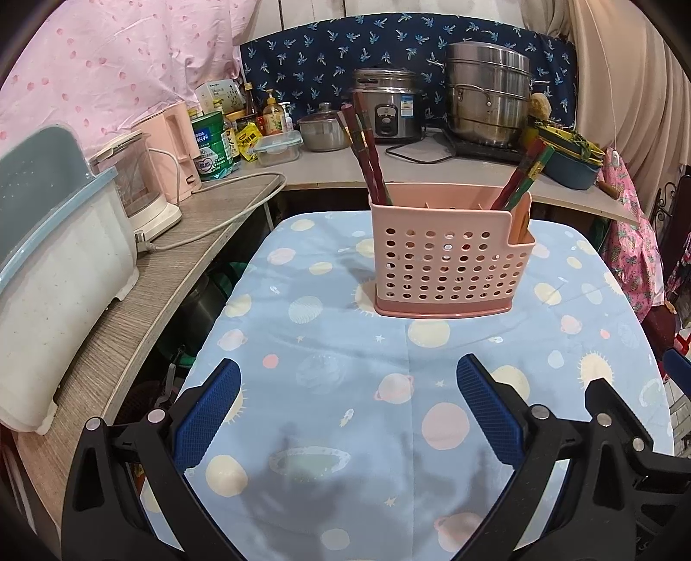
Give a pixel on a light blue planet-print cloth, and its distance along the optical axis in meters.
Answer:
(337, 389), 0.256 meters

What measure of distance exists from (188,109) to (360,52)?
2.229 ft

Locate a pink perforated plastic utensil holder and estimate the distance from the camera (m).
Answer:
(449, 268), 0.260 m

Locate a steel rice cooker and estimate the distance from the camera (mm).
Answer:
(389, 108), 677 mm

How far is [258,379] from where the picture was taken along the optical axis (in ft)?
0.88

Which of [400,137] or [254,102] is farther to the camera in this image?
[254,102]

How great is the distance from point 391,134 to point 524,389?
774 mm

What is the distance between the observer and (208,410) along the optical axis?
75mm

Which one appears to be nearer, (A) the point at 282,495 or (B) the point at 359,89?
(A) the point at 282,495

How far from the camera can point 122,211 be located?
0.895 feet

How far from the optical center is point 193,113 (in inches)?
26.34

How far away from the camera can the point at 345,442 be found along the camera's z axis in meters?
0.21

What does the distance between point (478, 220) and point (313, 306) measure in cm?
22.6

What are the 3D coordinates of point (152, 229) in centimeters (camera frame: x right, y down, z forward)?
(-37.0, -9.5, 40.1)

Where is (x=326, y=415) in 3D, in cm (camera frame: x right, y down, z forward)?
(-2.0, 13.3, 23.5)

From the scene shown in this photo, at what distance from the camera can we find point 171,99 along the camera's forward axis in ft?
1.82

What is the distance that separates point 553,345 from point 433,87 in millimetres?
1035

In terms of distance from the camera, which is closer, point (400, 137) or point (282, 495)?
point (282, 495)

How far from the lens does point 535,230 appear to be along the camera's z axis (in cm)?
42.7

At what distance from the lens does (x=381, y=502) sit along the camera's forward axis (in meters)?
0.17
